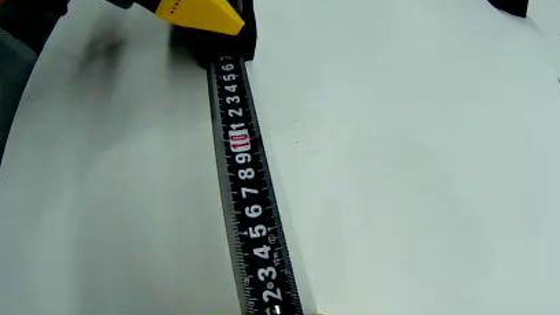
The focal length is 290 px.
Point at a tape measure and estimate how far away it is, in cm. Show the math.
Position in the image: (253, 226)
Edge pixels: (223, 208), (275, 195)
Apparent span = sqrt((275 - 223)^2 + (208 - 195)^2) = 54 px
True span: about 2.6 cm
Distance = focal length * true span / apparent span = 290 * 2.6 / 54 = 14.0 cm
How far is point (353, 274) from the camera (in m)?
0.13
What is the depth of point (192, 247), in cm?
14.0
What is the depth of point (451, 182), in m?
0.15
